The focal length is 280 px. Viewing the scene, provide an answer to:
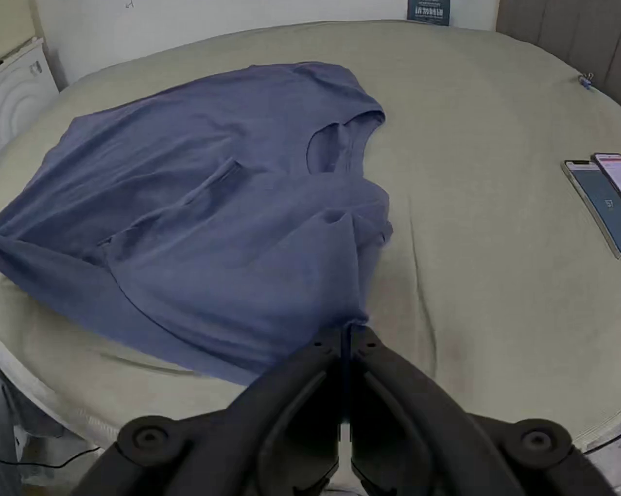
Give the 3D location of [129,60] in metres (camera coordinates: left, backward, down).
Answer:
(0.919, -0.937, -0.835)

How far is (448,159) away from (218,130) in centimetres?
26.1

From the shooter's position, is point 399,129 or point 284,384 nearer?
point 284,384

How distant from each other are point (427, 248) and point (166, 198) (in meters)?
0.234

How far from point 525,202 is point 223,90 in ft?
1.379

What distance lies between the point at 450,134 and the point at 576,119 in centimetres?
25.9

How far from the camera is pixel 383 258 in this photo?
203mm

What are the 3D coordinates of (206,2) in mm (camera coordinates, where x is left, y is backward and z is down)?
(462, -752, -936)

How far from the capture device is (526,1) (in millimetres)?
416

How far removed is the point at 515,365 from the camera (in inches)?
5.59

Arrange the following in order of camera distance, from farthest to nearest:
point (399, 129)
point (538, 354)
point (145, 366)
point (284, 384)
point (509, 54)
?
point (509, 54) > point (399, 129) > point (145, 366) > point (538, 354) > point (284, 384)

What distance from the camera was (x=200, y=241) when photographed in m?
0.199

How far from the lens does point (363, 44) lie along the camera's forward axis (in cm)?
50.9

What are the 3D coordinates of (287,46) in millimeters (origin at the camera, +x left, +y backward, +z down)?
(74, -559, -490)

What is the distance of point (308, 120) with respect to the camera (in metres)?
0.288

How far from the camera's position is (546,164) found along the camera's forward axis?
228 millimetres

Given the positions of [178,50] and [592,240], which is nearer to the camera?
[592,240]

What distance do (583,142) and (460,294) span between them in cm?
32.7

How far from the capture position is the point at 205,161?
10.18 inches

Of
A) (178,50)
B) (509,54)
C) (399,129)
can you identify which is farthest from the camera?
(178,50)

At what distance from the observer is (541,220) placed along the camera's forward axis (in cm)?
19.6

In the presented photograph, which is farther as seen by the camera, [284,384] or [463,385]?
[463,385]

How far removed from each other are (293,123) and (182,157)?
129 mm
